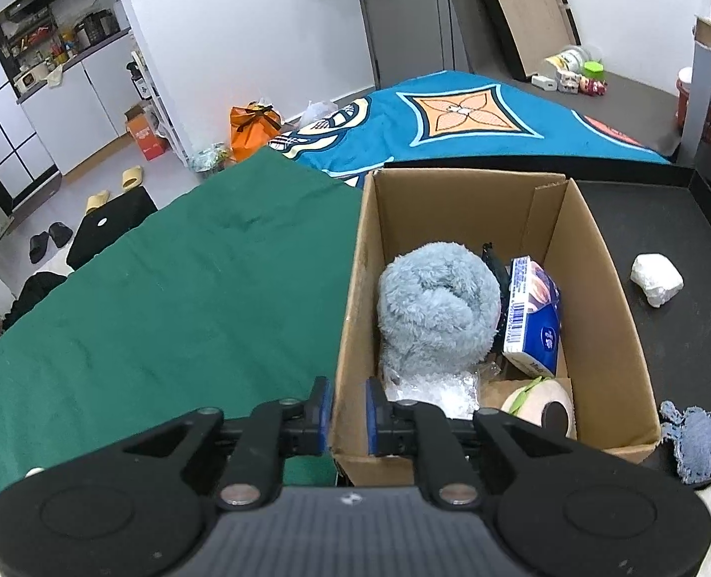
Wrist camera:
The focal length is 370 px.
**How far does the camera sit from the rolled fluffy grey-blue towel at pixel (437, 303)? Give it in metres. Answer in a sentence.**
The depth at the rolled fluffy grey-blue towel at pixel (437, 303) is 0.210 metres.

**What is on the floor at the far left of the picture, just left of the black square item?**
A pair of dark slippers

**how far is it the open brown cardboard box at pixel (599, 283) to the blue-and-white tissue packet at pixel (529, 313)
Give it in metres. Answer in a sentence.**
Taking depth into account, the open brown cardboard box at pixel (599, 283) and the blue-and-white tissue packet at pixel (529, 313) are 0.049 metres apart.

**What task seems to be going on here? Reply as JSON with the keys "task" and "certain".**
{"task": "handling a carton or the items inside it with a gripper", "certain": false}

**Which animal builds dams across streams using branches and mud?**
The beaver

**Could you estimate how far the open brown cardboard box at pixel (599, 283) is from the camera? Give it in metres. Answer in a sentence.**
In camera coordinates, the open brown cardboard box at pixel (599, 283) has a depth of 0.188 metres.

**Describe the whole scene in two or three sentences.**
A black two-fingered gripper is held over the near edge of an open carton that has several items inside. Fabric is spread out to the left and behind it, and a dark surface with a few small things is on the right. A room with white cabinets and some footwear on the floor can be seen in the background.

